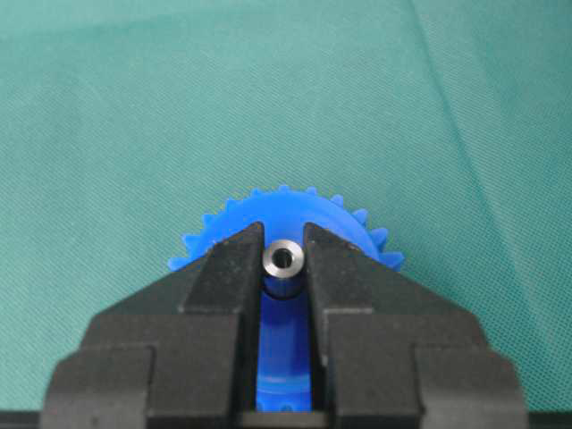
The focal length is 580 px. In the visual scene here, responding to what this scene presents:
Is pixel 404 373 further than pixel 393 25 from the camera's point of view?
No

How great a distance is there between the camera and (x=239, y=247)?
0.424 feet

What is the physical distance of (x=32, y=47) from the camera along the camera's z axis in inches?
10.97

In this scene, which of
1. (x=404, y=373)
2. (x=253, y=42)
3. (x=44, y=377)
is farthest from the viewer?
(x=253, y=42)

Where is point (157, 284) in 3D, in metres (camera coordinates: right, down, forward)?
(-0.023, 0.011, 0.108)

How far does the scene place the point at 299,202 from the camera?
0.593 feet

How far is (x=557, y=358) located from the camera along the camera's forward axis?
20.1 cm

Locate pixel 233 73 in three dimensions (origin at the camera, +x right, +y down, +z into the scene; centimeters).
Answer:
(-2.2, -6.9, 26.7)

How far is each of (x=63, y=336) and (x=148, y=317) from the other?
0.135 meters

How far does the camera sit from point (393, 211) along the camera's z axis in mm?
231

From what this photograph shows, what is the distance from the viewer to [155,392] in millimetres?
79

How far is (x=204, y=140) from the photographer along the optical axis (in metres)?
0.250

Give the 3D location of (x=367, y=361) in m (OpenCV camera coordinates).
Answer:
(0.012, 0.020, 0.083)

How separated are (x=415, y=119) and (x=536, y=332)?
0.101 meters

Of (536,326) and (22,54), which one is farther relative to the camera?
(22,54)

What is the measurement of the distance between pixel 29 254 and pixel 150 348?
165 mm

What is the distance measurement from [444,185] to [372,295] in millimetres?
144

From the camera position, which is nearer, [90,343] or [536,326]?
[90,343]

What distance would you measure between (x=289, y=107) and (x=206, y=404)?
19.4 centimetres

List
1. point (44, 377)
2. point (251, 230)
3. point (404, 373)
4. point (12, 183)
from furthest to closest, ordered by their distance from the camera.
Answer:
1. point (12, 183)
2. point (44, 377)
3. point (251, 230)
4. point (404, 373)

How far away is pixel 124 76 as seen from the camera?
0.268 m

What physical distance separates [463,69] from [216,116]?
113mm

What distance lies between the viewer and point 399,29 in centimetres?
27.6
